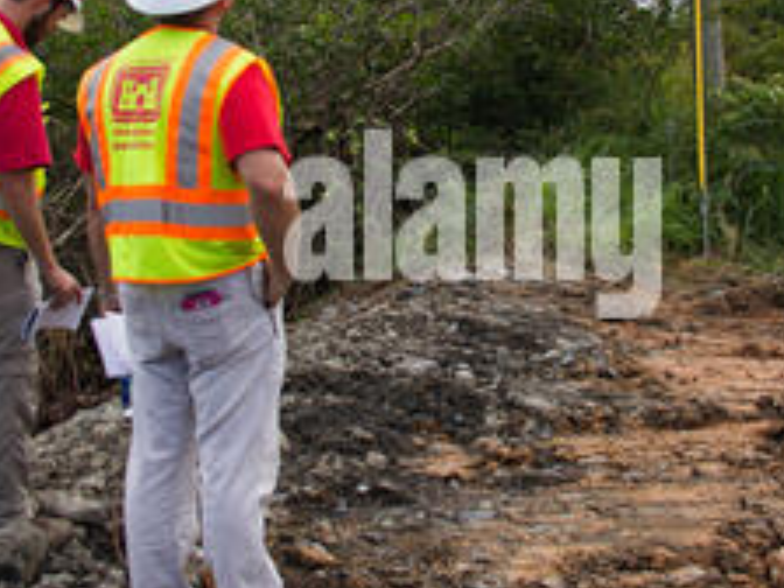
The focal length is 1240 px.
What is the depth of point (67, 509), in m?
4.457
